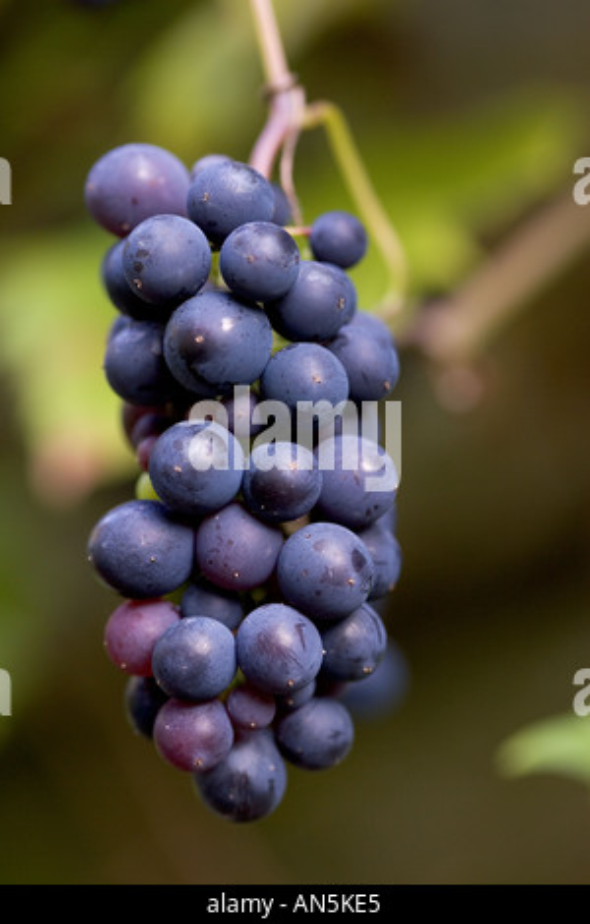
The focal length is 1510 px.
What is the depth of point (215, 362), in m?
0.21
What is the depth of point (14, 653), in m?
0.40
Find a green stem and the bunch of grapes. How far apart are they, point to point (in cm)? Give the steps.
Green stem: at (364, 201), depth ≈ 30.5 cm
Bunch of grapes: at (244, 474), depth ≈ 21.2 cm
Gap in the image plane ≈ 5.8 cm
Depth gap = 30.5 − 21.2 = 9.3 cm
Total distance = √(gap in the image plane² + depth gap²) = √(5.8² + 9.3²) = 11.0 cm
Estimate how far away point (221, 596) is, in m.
0.21
